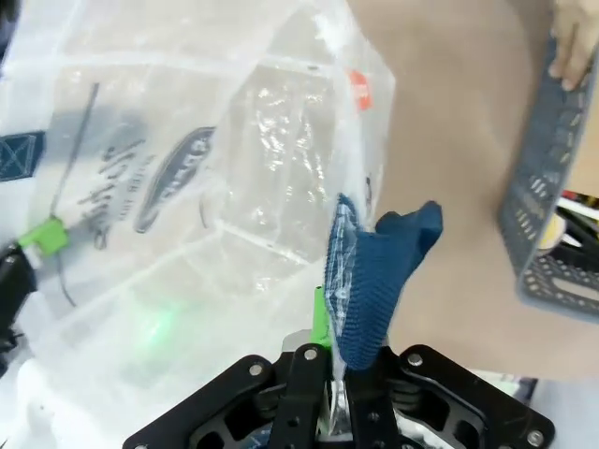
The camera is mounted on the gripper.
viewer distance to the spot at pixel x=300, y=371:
3.8 in
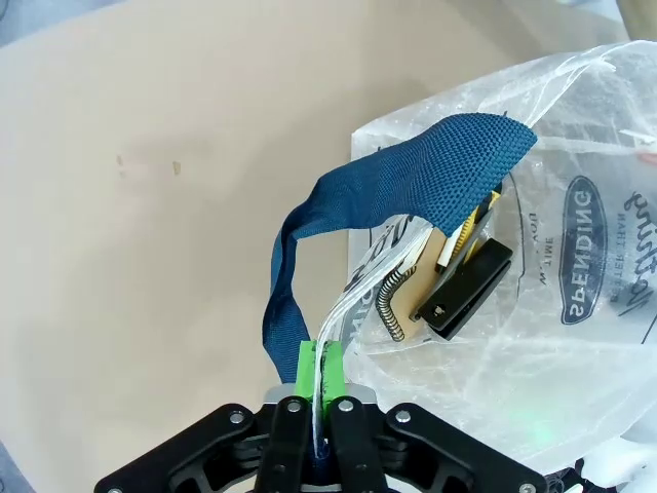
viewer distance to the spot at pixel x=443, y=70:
14.6 in
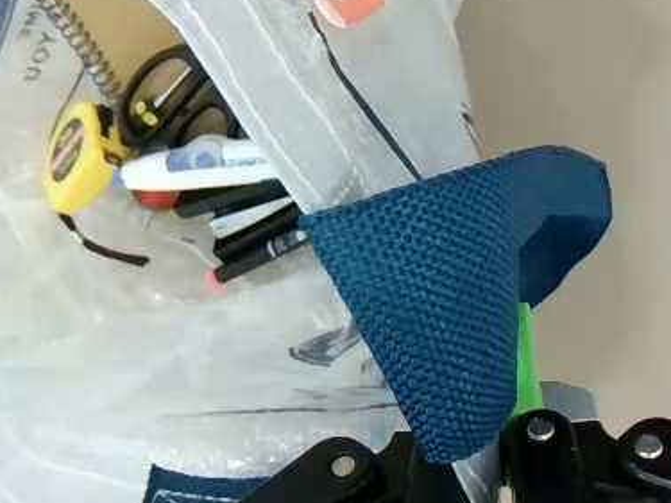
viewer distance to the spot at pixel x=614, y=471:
3.6 in
